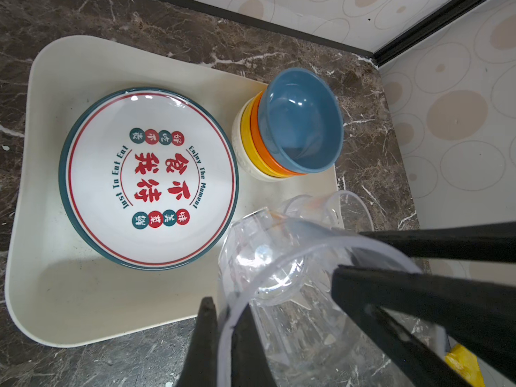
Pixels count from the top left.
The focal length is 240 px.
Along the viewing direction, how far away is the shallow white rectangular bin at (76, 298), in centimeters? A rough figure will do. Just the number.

24

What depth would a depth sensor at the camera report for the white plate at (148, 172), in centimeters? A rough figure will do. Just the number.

28

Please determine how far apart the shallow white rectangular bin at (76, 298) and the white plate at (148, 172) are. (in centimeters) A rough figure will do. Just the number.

14

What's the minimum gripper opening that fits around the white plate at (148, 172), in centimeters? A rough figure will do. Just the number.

20

